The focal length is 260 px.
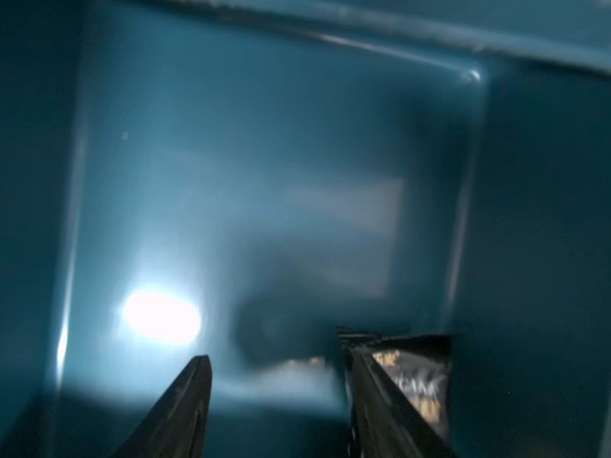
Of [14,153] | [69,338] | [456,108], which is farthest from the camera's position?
[456,108]

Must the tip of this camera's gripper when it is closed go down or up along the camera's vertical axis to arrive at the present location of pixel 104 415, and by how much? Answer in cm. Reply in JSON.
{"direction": "down", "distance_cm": 2.7}

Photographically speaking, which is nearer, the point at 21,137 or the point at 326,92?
the point at 21,137

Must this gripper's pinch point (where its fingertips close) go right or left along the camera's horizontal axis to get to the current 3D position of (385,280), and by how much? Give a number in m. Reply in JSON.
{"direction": "right", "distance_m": 0.046}

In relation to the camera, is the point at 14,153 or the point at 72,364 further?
the point at 72,364

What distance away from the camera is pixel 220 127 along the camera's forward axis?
0.372 feet

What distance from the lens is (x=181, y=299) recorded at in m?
0.112

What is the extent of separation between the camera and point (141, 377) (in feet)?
0.362

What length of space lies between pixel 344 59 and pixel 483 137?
7.7cm

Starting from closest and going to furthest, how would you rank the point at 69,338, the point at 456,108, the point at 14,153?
the point at 14,153 < the point at 69,338 < the point at 456,108

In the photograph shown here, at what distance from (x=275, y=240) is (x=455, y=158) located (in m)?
0.099

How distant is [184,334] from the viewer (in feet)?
0.370

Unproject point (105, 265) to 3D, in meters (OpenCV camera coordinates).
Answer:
(-0.088, 0.015, 0.106)

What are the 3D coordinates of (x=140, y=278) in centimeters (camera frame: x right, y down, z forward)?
(-7.4, 2.0, 10.9)

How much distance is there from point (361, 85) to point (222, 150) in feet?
0.239

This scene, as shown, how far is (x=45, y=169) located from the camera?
0.296ft

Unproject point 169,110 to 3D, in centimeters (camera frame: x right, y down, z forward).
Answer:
(-6.1, -4.9, 10.9)

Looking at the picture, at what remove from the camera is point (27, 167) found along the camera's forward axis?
0.276ft

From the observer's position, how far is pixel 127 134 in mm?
106

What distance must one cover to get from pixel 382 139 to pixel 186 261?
10.7 centimetres

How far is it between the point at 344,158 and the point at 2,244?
0.437 feet

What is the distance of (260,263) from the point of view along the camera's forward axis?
0.119 m

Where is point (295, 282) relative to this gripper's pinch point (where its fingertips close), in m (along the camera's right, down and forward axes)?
(0.002, -0.026, 0.027)

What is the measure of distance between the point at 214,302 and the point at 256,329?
0.023m

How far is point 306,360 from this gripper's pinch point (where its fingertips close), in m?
0.031

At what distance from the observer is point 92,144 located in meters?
0.103

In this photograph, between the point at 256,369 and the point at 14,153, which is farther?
the point at 256,369
